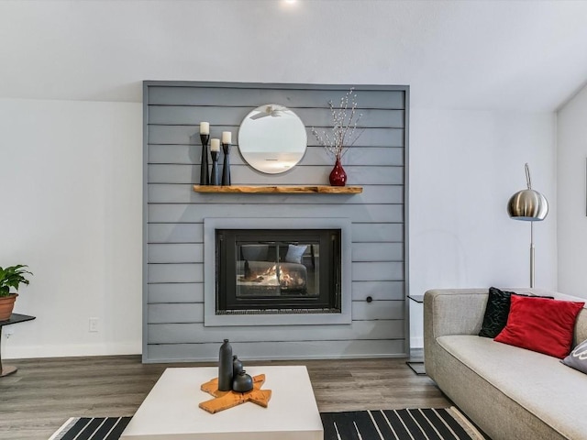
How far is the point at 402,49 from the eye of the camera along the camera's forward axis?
3.16 meters

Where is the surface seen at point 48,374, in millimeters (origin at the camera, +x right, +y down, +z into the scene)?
(-1823, 1148, 3127)

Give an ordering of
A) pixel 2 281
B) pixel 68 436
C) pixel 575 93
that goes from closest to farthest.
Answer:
pixel 68 436 < pixel 2 281 < pixel 575 93

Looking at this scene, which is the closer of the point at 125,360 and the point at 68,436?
the point at 68,436

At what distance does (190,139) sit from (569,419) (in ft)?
9.82

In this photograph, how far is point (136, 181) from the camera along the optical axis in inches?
143

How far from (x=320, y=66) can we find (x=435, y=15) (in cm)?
89

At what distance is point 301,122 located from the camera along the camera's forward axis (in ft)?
11.5

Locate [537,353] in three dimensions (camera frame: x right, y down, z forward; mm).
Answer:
(1391, 759, 2395)

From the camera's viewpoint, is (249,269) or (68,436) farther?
(249,269)

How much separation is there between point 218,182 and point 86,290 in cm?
149

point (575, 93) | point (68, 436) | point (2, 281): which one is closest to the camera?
point (68, 436)

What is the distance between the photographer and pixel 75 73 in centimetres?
327

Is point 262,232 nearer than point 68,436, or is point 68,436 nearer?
point 68,436

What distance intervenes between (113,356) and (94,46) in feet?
8.10

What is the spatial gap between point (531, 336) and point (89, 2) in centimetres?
344

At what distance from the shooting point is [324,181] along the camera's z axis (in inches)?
139

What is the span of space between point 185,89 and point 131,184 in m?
0.94

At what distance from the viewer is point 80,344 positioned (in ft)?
11.7

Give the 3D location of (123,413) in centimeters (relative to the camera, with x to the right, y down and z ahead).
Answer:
(-101, 115, 249)

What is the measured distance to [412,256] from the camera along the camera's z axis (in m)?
3.82

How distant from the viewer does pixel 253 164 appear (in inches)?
136

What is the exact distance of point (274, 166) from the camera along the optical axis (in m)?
3.48
